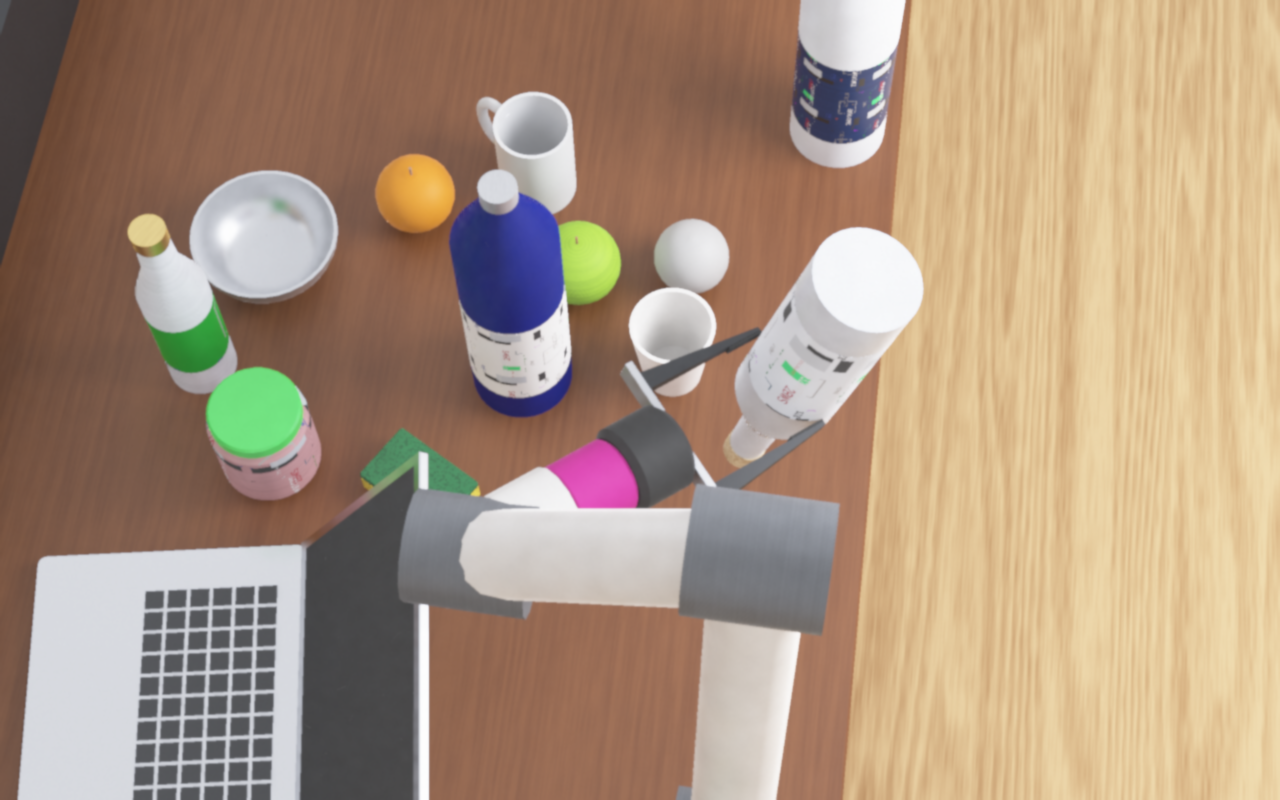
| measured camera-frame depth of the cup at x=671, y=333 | 1.9 m. |
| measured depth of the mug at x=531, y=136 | 2.0 m. |
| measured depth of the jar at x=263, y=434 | 1.8 m. |
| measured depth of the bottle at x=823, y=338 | 1.4 m. |
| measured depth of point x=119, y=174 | 2.0 m. |
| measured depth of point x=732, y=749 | 1.4 m. |
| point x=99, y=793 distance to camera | 1.7 m. |
